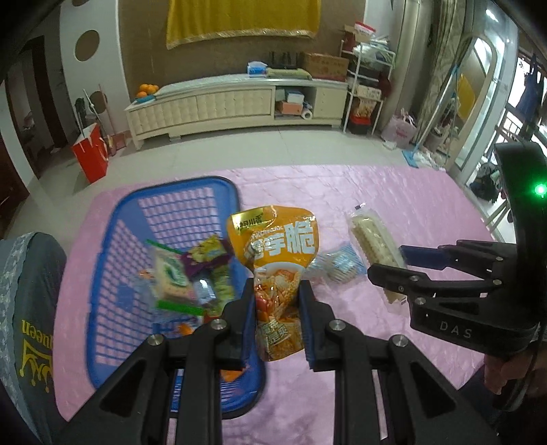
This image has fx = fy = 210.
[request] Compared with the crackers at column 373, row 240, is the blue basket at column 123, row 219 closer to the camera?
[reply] no
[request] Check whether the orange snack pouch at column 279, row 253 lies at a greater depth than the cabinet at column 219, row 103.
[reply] no
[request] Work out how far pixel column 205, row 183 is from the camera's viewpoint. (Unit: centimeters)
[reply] approx. 25.8 centimetres
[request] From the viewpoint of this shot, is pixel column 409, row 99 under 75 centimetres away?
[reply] no
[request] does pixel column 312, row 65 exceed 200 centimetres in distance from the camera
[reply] no
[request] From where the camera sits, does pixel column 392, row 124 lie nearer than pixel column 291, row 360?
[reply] no
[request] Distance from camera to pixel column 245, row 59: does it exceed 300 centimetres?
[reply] no
